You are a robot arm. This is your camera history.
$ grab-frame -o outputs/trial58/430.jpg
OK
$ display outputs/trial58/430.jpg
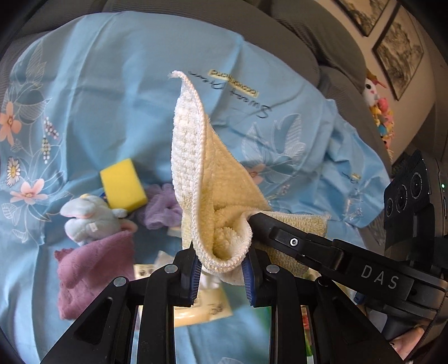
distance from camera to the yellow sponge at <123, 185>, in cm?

That's 25.0 cm.

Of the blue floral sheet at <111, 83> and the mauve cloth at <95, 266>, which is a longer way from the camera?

I'd go with the blue floral sheet.

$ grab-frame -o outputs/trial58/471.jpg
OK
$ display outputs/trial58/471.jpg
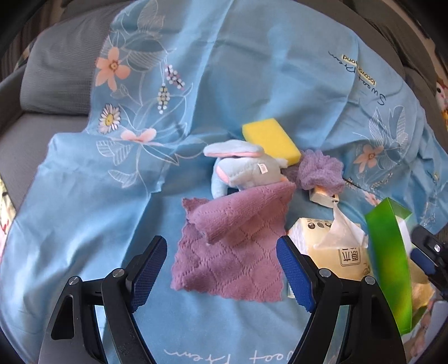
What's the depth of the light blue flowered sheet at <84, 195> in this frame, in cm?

Roughly 18.3 cm from the viewpoint.

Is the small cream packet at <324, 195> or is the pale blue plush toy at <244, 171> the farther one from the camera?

The small cream packet is farther.

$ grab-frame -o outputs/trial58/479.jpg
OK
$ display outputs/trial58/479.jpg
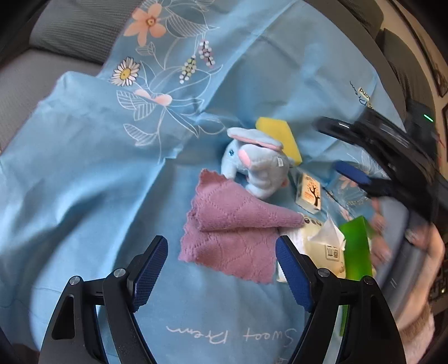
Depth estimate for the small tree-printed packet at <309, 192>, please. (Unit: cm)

30.7 cm.

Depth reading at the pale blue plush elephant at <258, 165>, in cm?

Looks like 19.5 cm.

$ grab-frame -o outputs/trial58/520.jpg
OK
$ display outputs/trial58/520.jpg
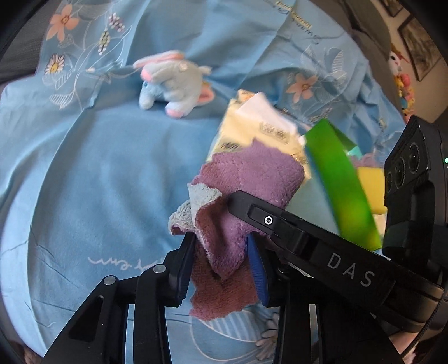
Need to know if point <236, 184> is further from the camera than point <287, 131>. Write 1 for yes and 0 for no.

0

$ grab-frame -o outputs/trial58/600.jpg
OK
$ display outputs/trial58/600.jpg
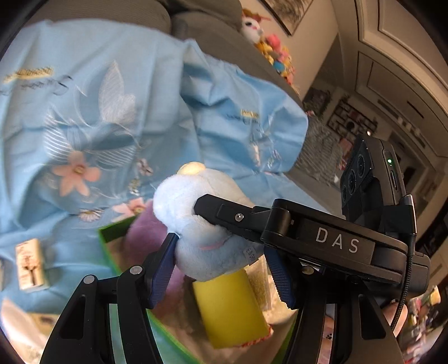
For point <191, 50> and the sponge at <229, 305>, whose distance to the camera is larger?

Point <191, 50>, I'd say.

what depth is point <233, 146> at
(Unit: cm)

Roughly 47.9 cm.

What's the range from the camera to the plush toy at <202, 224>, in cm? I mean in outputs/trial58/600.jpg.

9.9 cm from the camera.

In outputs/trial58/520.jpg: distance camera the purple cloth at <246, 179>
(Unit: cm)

I'd estimate 12.8 cm.

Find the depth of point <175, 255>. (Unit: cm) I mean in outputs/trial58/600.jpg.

Around 10.1 cm.

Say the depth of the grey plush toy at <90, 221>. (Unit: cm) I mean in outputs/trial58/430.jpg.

17.1 cm or so.

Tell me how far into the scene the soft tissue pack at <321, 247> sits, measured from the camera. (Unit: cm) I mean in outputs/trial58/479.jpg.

I'd say 19.4 cm.

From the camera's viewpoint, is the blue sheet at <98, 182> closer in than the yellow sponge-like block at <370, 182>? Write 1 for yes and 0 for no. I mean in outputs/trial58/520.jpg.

1

